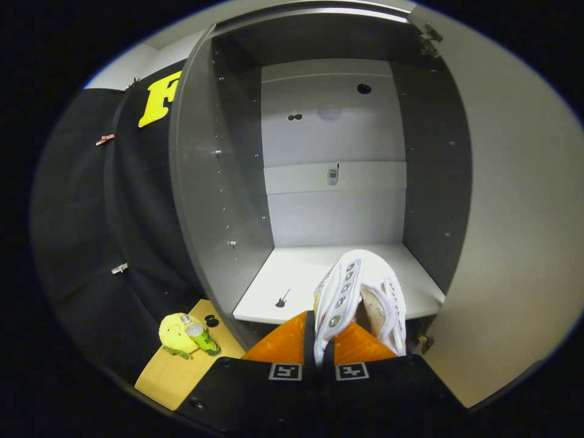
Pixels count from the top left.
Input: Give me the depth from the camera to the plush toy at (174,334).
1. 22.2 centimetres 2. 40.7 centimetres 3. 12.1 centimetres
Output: 2.
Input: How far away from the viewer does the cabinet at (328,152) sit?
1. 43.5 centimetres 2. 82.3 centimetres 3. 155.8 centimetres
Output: 1.
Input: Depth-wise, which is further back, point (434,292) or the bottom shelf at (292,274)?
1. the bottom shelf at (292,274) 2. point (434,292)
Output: 1.
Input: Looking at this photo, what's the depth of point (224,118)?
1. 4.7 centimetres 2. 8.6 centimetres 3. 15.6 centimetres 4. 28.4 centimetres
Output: 4.
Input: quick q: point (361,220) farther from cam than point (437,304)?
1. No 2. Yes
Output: 2.
